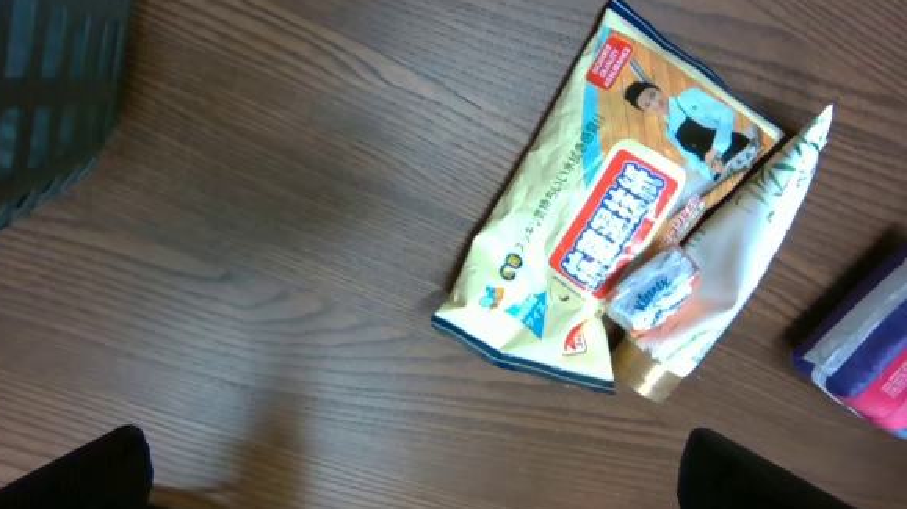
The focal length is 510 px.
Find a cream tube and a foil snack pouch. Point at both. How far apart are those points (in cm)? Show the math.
Cream tube: at (730, 248), depth: about 33.2 cm
Foil snack pouch: at (650, 141), depth: about 32.2 cm
Difference across the image: about 8.9 cm
Depth difference = 33.2 - 32.2 = 1.0 cm
Total distance = sqrt(difference across the image^2 + depth difference^2) = sqrt(8.9^2 + 1.0^2) = 9.0 cm
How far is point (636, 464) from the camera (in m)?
0.429
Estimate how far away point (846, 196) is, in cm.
36.7
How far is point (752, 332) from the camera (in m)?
0.397
